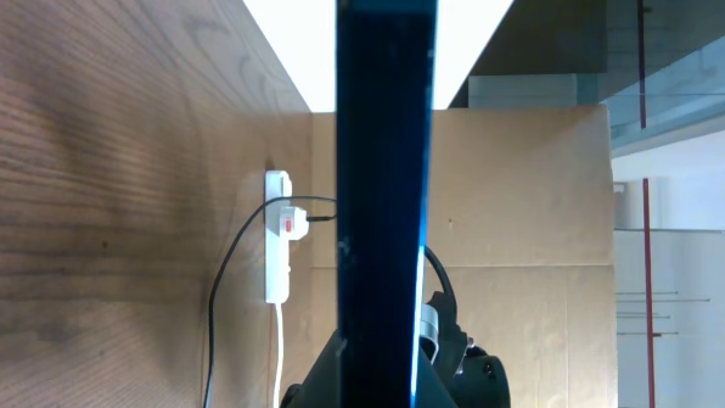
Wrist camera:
Taking the spot at pixel (133, 160) as the reference, how far behind it is the spot at pixel (680, 99) in depth, in centimetres? A rough figure will do. Leave out the unit.
247

between the spot at pixel (500, 393) and the spot at pixel (635, 316) which is further from camera
spot at pixel (635, 316)

Given the spot at pixel (74, 229) and the spot at pixel (583, 363), return the one closer to the camera.
spot at pixel (74, 229)

